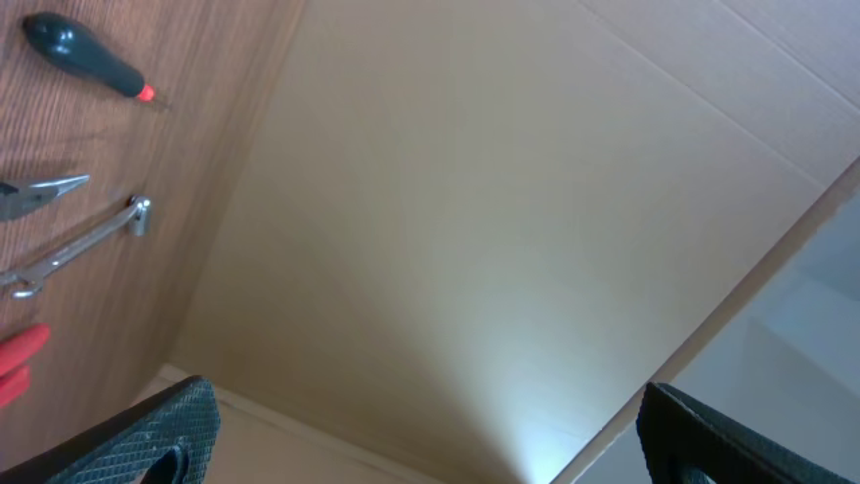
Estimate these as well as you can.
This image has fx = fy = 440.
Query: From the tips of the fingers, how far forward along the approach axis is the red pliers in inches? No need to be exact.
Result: ~6 inches
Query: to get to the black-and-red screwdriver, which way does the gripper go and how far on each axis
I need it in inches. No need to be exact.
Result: Left by 6 inches; up by 3 inches; forward by 5 inches
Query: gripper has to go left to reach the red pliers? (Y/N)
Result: Y
